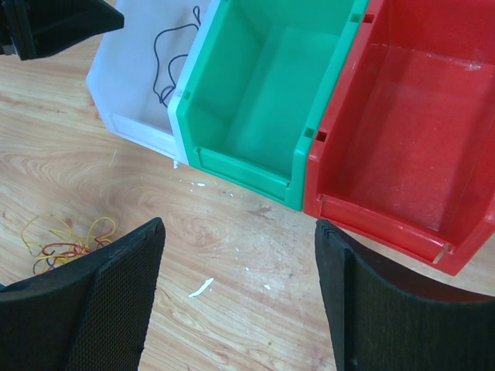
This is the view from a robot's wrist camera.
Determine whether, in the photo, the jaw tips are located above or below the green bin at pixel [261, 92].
In the photo, the jaw tips are below the green bin at pixel [261, 92].
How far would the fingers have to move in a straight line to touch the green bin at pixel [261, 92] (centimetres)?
About 22.2 cm from the green bin at pixel [261, 92].
